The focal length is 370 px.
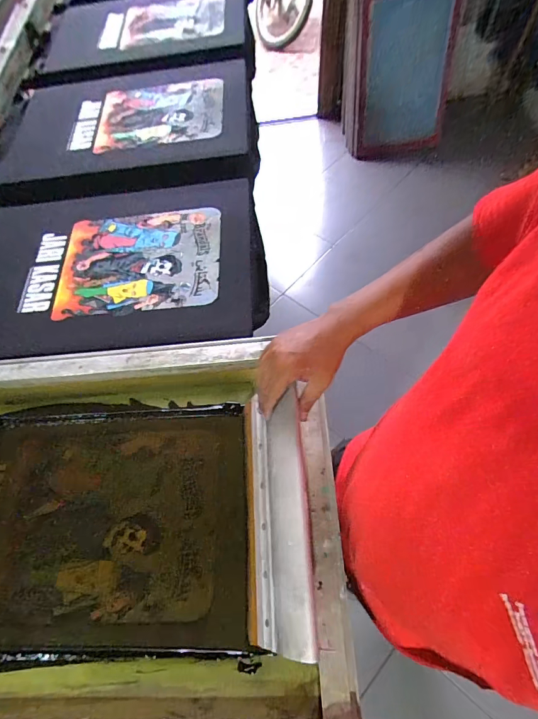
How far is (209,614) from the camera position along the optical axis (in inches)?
16.88

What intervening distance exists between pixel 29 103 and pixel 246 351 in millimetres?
1160

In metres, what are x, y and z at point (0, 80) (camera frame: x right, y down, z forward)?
(-0.749, -0.769, 1.103)

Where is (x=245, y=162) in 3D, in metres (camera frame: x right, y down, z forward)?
(-0.061, -0.503, 1.020)

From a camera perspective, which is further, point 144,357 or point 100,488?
point 144,357

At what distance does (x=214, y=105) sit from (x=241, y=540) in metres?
0.994

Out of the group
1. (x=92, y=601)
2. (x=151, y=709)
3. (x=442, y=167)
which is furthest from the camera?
(x=442, y=167)

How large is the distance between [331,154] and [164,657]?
277.8cm

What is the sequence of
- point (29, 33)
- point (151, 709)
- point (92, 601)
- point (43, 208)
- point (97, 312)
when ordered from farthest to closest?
point (29, 33)
point (43, 208)
point (97, 312)
point (92, 601)
point (151, 709)

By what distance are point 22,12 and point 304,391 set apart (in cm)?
149.5

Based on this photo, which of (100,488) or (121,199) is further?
(121,199)

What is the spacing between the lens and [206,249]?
74.1 centimetres

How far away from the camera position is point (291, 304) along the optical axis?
1.851 metres

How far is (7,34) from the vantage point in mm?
1191

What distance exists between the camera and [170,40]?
3.942 ft

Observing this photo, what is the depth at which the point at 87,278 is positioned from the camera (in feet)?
2.411

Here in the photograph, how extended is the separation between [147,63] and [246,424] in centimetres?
125.2

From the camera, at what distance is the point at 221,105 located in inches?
38.43

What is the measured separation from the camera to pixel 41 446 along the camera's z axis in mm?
561

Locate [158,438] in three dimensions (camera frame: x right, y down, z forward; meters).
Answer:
(-0.167, 0.121, 0.551)

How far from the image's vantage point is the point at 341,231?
7.195 ft

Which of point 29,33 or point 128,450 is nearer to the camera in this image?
point 128,450

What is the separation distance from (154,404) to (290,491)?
0.896 feet
